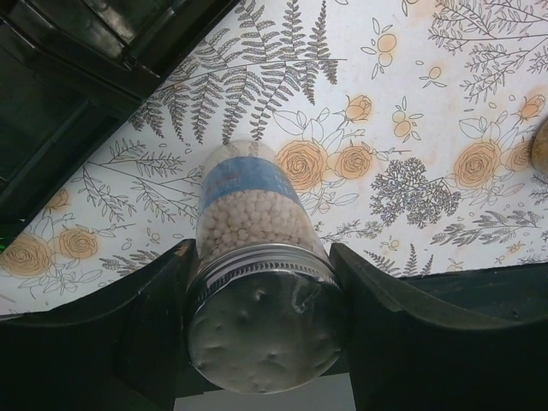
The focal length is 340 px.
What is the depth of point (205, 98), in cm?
21.5
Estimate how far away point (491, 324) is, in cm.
6.3
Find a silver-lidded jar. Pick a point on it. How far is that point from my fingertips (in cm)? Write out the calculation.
Where the fingertips would meet: at (264, 249), depth ≈ 14.9 cm
Silver-lidded jar: at (267, 323), depth ≈ 10.6 cm
Ahead = object depth − fingertip depth = 10.6 − 14.9 = -4.3 cm
Right of the fingertips ≈ 0.1 cm
Down from the fingertips ≈ 1.8 cm
Straight-line distance = √(ahead² + right² + down²) = √((-4.3)² + 0.1² + 1.8²) = 4.7 cm
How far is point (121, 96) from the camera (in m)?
0.165
